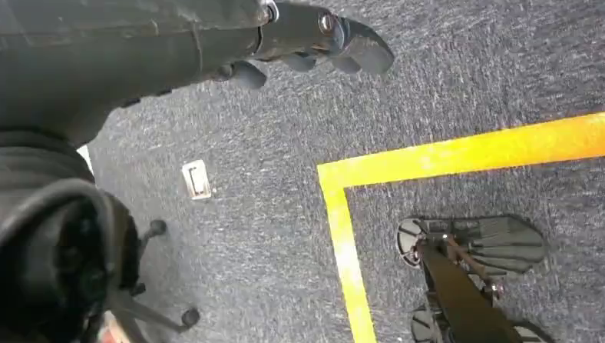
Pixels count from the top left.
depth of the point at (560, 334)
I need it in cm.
The camera is 43.6 cm from the point at (560, 334).

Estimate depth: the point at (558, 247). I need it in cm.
Estimated at 42.4 cm.

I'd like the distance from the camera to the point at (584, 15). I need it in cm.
The depth is 37.3 cm.

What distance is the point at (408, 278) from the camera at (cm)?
Somewhere near 55.5 cm.

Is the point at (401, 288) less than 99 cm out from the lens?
yes

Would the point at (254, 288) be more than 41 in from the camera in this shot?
no

